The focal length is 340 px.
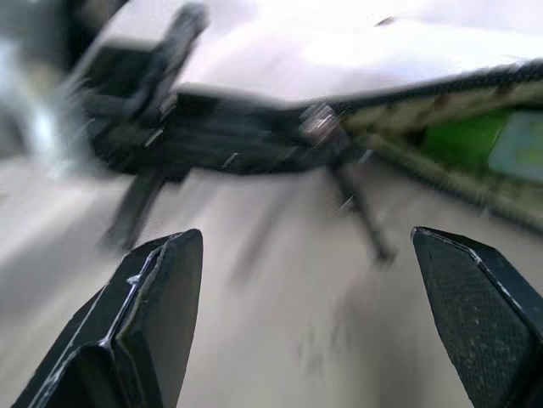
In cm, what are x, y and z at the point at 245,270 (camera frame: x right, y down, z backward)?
(-1.0, 3.1, -15.8)

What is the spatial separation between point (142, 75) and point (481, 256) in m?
0.12

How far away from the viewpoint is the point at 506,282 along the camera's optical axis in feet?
0.21

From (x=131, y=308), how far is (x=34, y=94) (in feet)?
0.34

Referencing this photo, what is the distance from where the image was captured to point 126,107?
0.382 ft

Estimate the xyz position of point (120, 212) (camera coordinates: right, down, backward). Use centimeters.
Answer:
(-6.1, 0.3, -13.7)

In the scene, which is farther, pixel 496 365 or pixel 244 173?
pixel 244 173

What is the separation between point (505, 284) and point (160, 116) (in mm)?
116

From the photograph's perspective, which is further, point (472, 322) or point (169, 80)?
point (169, 80)

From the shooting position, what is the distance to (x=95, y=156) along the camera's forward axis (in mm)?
127

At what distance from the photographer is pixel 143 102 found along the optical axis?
118 mm

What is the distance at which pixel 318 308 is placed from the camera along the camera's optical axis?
134mm

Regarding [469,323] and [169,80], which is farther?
[169,80]

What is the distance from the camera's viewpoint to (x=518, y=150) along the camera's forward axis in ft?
0.42

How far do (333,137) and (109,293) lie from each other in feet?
0.27

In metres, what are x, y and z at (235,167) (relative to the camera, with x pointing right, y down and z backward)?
(-0.012, -0.014, -0.126)

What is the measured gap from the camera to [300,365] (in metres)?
0.13

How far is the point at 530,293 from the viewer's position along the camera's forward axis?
0.06 metres

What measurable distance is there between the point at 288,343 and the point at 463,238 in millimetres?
80

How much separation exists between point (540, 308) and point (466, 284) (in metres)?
0.01

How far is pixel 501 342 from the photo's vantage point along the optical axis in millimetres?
63
